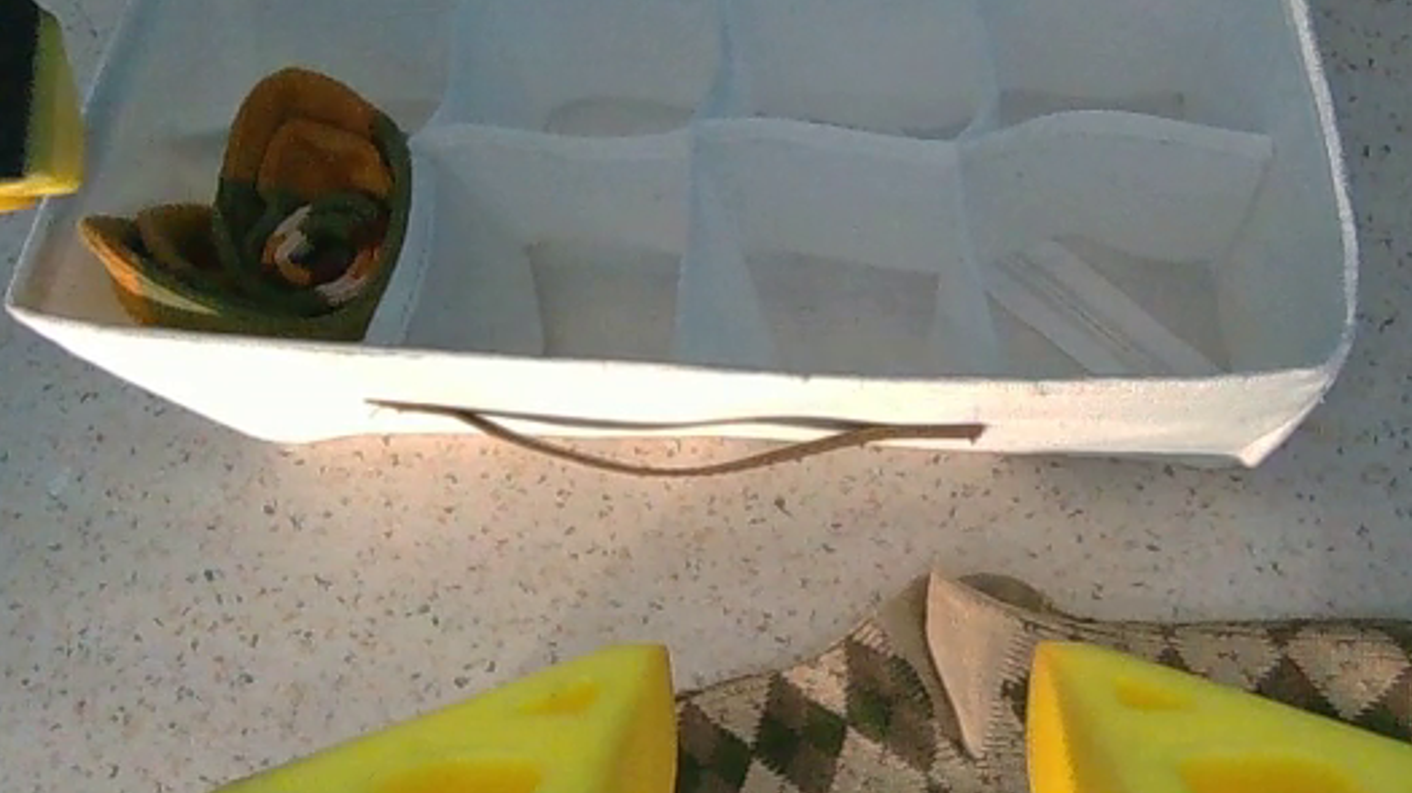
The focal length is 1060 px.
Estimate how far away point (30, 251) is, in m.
0.270
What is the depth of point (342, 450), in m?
0.355
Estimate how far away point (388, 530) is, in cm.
34.1
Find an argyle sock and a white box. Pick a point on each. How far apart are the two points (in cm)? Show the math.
Argyle sock: pixel (870, 786), depth ≈ 28.4 cm
White box: pixel (1262, 57), depth ≈ 27.5 cm
Gap in the image plane ≈ 22.1 cm
Depth gap = 28.4 - 27.5 = 0.9 cm
Total distance = √(gap in the image plane² + depth gap²) = √(22.1² + 0.9²) = 22.1 cm
